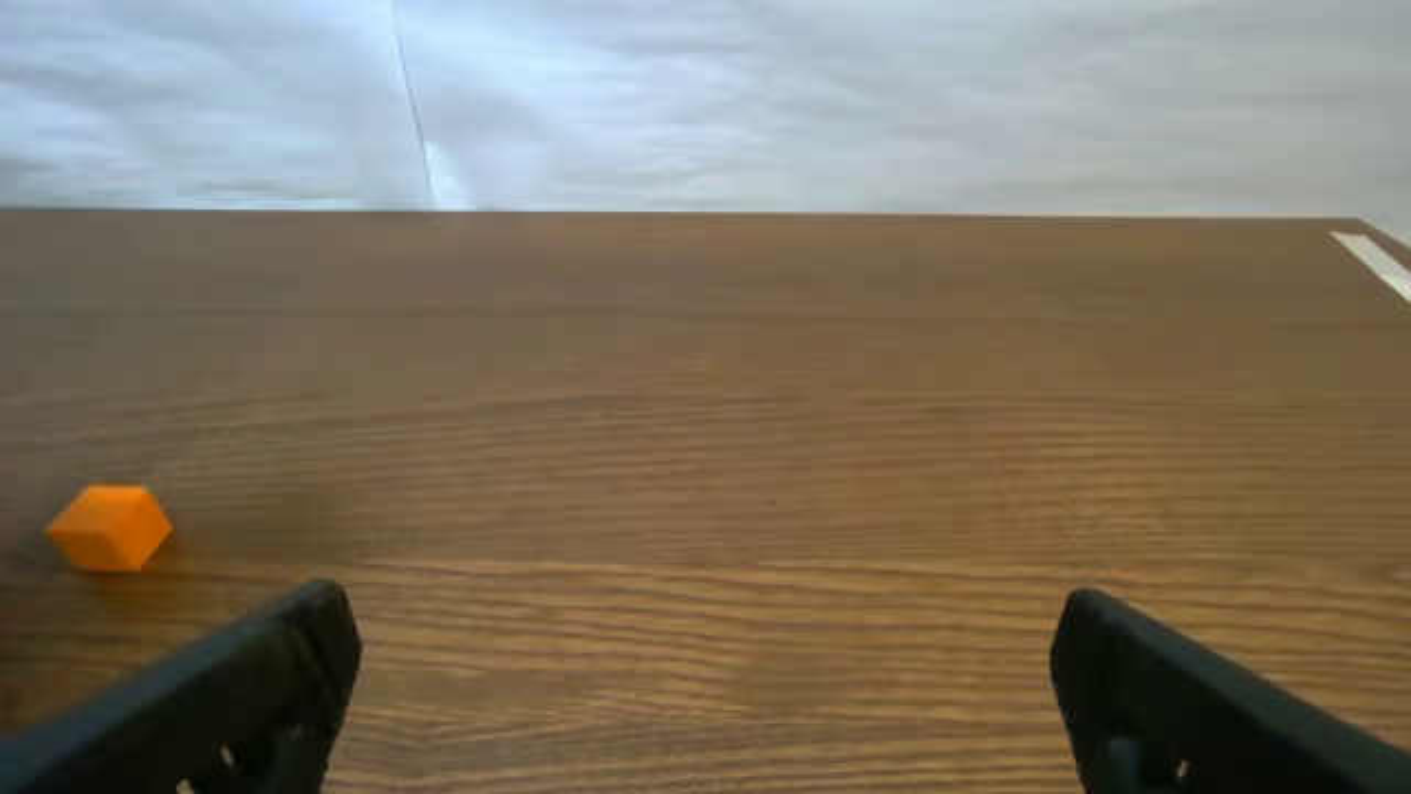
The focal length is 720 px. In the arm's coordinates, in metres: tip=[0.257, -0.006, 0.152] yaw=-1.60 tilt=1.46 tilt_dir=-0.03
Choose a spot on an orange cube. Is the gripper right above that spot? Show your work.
Orange cube: at (109, 528)
Going straight down, the gripper lands: below the picture
Gap right in the picture: about -0.247 m
Gap up in the picture: about 0.145 m
Picture right, in the arm's axes = (cos(yaw), sin(yaw)) = (cos(-1.60), sin(-1.60)) = (-0.029, -1.000)
Picture up, in the arm's axes = (-sin(yaw), cos(yaw)) = (1.000, -0.029)
Move = gap right * picture right + gap up * picture up = -0.247 * (-0.029, -1.000) + 0.145 * (1.000, -0.029) = (0.152, 0.243) m
Target = tip + move = (0.257, -0.006) + (0.152, 0.243) = (0.409, 0.237) m
Length of the move = sqrt(0.152^2 + 0.243^2) = 0.287 m
Lined up (within 0.02 m)? 0.287 >= 0.02, so no
